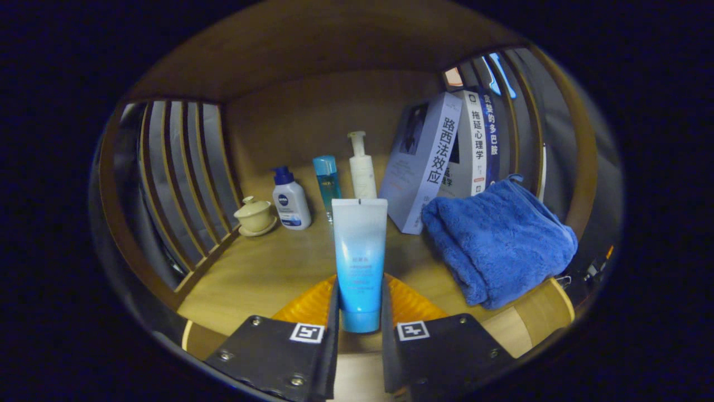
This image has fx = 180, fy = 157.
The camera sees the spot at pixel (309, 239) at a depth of 287 mm.
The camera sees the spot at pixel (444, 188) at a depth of 280 mm.
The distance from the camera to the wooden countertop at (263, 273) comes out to 209 mm.
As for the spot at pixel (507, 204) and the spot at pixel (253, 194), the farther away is the spot at pixel (253, 194).
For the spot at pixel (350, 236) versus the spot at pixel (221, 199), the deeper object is the spot at pixel (221, 199).
